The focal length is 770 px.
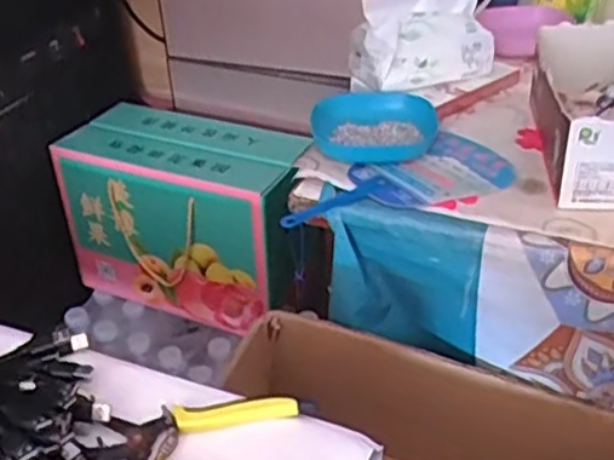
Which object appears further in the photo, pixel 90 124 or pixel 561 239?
pixel 90 124

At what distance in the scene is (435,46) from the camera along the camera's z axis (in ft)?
2.911

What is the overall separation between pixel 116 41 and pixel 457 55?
49.7cm

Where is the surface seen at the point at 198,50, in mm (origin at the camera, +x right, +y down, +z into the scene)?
(-149, -246, 1060)

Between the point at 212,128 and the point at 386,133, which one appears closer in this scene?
the point at 386,133

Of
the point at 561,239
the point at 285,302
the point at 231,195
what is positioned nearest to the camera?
the point at 561,239

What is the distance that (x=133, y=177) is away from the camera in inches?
38.20

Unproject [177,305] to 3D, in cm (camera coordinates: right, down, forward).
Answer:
(-17.9, 10.5, 107.3)

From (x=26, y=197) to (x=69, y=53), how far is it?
198 mm

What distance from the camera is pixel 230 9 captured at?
3.311 feet

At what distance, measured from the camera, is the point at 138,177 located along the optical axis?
0.967m

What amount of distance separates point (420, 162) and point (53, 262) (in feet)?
1.843

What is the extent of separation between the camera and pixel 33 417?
0.516 meters

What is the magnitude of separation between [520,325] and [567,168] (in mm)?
154

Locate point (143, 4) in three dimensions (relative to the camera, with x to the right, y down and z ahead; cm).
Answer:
(-22.8, -31.5, 108.2)

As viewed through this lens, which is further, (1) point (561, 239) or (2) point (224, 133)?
(2) point (224, 133)

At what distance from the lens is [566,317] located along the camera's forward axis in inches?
28.21

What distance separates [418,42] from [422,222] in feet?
0.842

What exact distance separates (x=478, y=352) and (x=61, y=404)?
429 millimetres

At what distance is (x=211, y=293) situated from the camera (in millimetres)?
1029

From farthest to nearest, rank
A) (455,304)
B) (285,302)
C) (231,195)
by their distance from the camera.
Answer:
(285,302)
(231,195)
(455,304)

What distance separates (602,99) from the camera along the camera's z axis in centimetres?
76.3

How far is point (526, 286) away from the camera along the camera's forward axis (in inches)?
27.94
